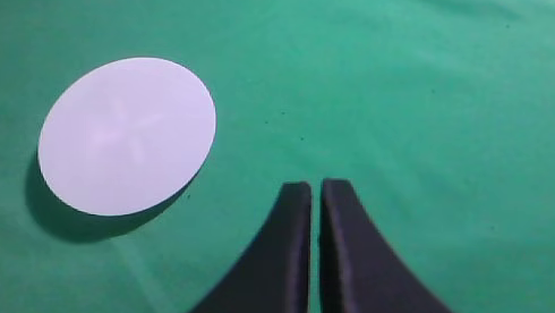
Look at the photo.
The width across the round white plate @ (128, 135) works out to 12 cm.
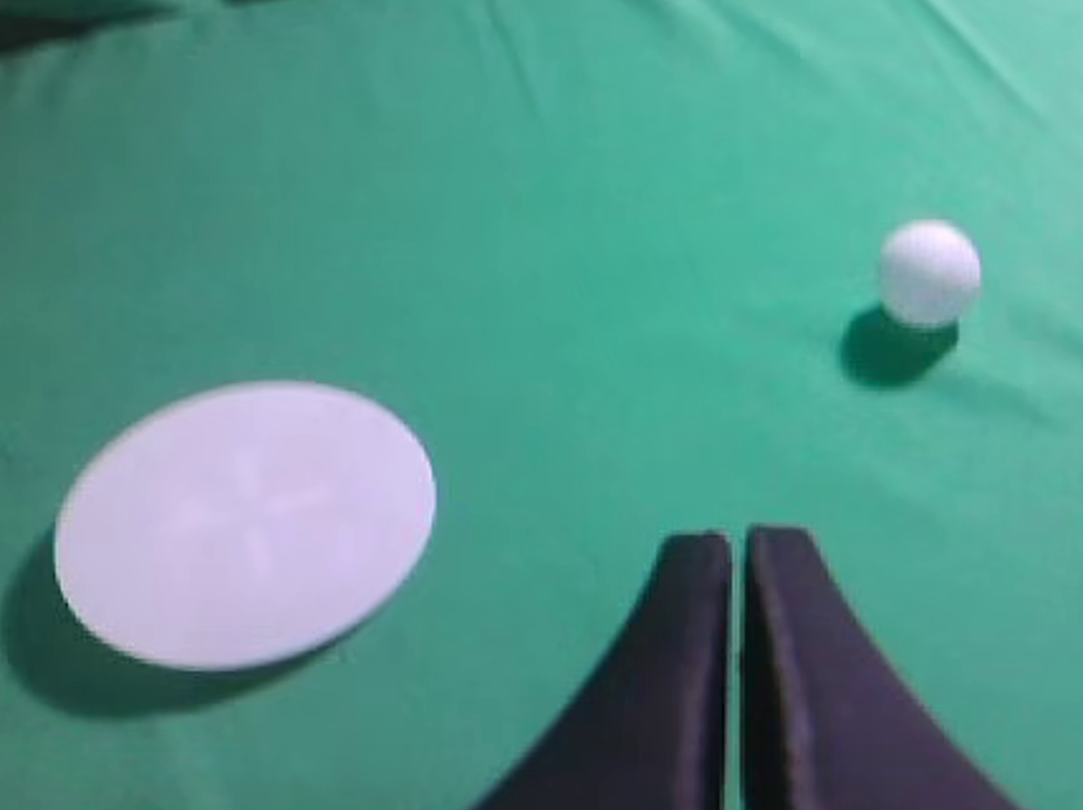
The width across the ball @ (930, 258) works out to 4 cm.
